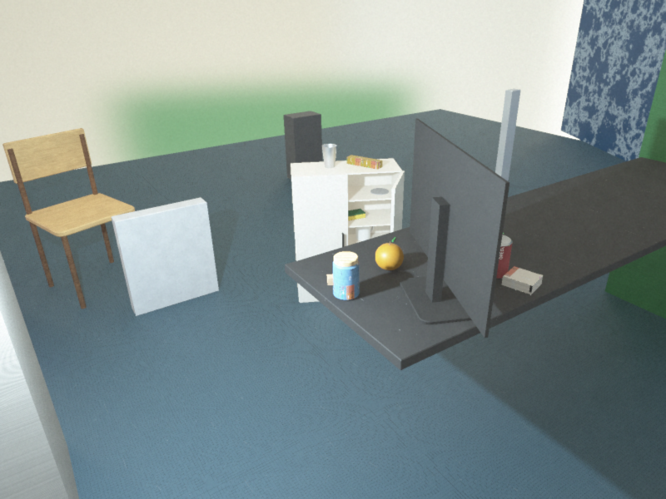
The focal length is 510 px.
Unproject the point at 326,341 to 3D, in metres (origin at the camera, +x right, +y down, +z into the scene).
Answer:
(-0.030, 0.444, 2.470)

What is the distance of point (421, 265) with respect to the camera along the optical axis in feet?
5.021

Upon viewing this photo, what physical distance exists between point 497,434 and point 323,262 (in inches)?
39.14

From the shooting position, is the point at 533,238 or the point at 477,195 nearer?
the point at 477,195

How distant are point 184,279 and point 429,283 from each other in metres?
1.781

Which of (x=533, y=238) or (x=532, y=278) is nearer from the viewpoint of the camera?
(x=532, y=278)

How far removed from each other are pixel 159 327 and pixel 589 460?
199.1cm

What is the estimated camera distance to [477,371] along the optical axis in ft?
7.390

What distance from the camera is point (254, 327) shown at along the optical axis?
258.8 centimetres

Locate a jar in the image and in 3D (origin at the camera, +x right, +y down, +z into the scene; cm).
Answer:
(345,275), at (3.3, 6.8, 132.3)

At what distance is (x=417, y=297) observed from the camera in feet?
4.437

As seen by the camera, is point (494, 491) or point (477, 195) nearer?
point (477, 195)

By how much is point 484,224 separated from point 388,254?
0.462 meters

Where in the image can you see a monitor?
(454, 232)

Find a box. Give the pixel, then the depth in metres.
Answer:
[522,280], 1.383 metres

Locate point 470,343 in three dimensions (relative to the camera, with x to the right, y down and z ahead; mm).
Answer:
(654, 449, 2430)

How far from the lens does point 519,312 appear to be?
133.4 centimetres

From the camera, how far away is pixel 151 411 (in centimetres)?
207.3

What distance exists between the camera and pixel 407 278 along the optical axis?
144.5 cm

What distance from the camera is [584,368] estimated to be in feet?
7.410
